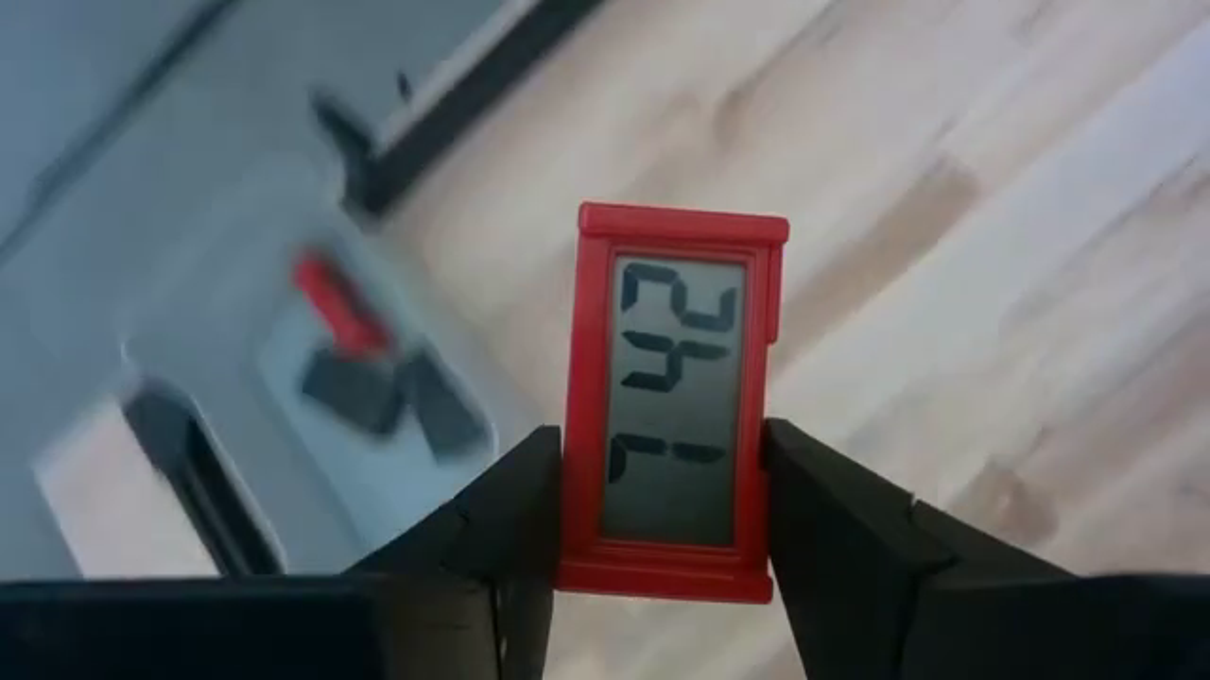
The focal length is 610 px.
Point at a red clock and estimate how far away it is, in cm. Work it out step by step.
Location: (674, 395)
Edge pixels: (663, 597), (681, 210)
Apparent size = sqrt((681 - 663)**2 + (597 - 210)**2) = 387 px
True size ~ 6.0 cm
Depth = focal length * true size / apparent size = 610 * 6.0 / 387 = 9.5 cm
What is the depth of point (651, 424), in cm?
9.8
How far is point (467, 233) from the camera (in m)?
0.368
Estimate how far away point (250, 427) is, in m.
0.357
